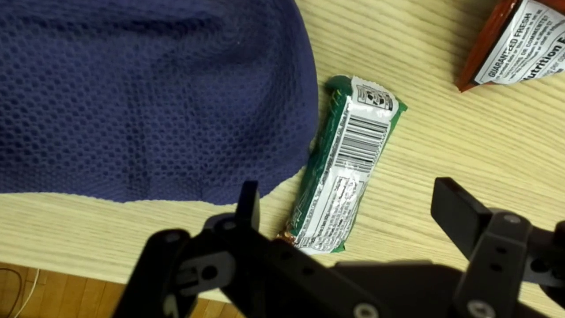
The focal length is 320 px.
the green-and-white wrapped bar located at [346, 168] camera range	7.6 in.
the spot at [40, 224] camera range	8.2 in.
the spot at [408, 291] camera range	3.3 in.
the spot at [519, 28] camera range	6.4 in.
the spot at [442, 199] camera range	5.8 in.
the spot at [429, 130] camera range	8.7 in.
